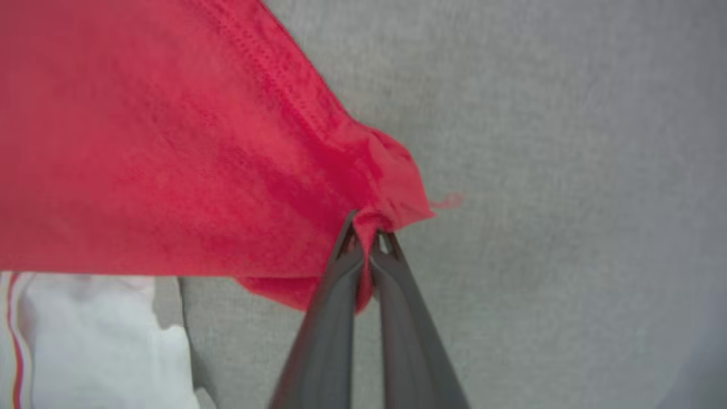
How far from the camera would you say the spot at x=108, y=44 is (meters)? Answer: 0.110 meters
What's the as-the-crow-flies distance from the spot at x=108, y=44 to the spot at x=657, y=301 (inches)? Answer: 12.6 inches
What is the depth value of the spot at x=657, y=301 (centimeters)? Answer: 16.0 centimeters
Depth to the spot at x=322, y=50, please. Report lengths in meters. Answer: 0.115 meters
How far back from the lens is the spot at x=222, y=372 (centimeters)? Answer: 14.9 centimeters
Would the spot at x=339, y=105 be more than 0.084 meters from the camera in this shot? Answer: yes
